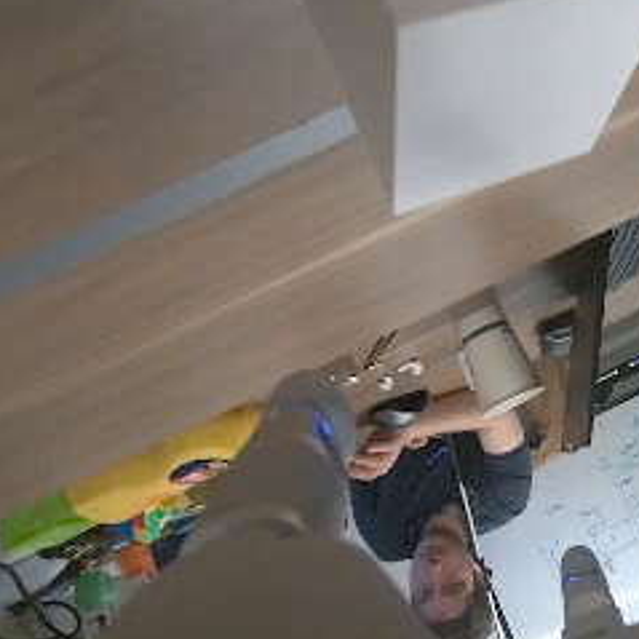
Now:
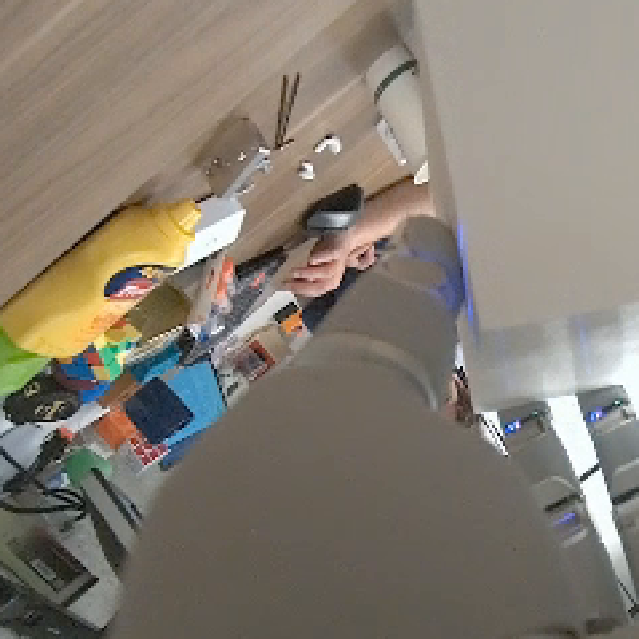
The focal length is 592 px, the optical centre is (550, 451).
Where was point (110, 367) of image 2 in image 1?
[152, 527]
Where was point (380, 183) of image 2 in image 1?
[446, 388]
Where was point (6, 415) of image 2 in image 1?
[39, 557]
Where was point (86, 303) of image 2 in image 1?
[150, 483]
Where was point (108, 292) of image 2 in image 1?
[173, 477]
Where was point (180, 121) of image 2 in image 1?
[285, 369]
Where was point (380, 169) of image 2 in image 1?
[451, 381]
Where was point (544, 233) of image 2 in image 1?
out of view
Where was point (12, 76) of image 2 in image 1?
[152, 348]
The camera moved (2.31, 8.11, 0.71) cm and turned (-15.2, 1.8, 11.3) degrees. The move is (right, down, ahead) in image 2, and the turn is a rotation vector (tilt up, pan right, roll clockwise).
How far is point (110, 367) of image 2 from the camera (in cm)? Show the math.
In image 1: (152, 527)
Lens distortion: small, but non-square pixels can throw off triangulation
Depth by eye ≈ 66.2 cm
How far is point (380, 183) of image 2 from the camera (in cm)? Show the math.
In image 1: (446, 388)
Lens distortion: small, but non-square pixels can throw off triangulation
Depth by eye ≈ 102.8 cm
